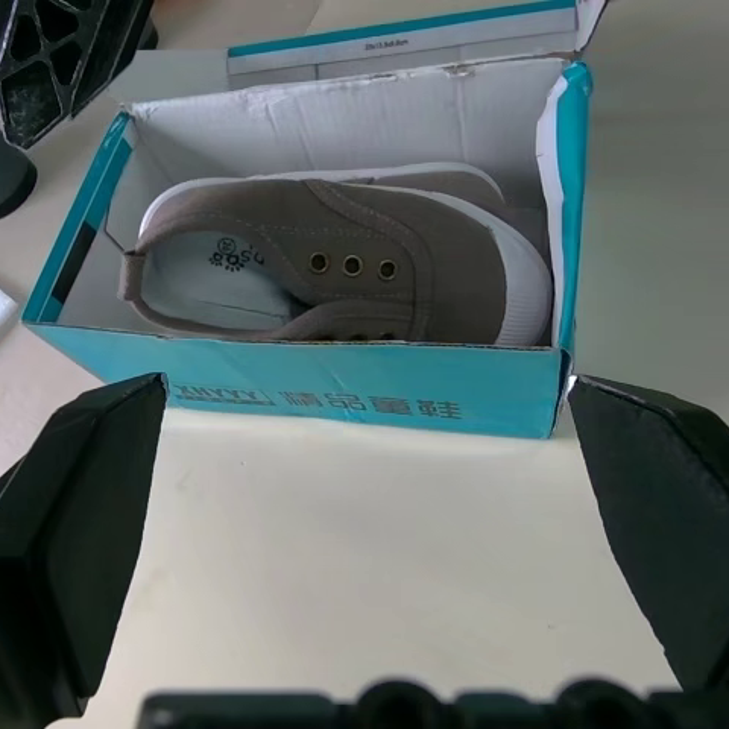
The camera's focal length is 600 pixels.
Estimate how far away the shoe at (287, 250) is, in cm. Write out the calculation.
True span ≈ 15.7 cm
Opposite edges: (136, 248), (540, 256)
Span in the image = √((540 - 136)² + (256 - 248)²) = 404 px
Depth = focal length × true span / span in the image = 600 × 15.7 / 404 = 23.3 cm
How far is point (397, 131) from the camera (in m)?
0.272
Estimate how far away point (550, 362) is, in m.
0.183
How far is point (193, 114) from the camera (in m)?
0.294
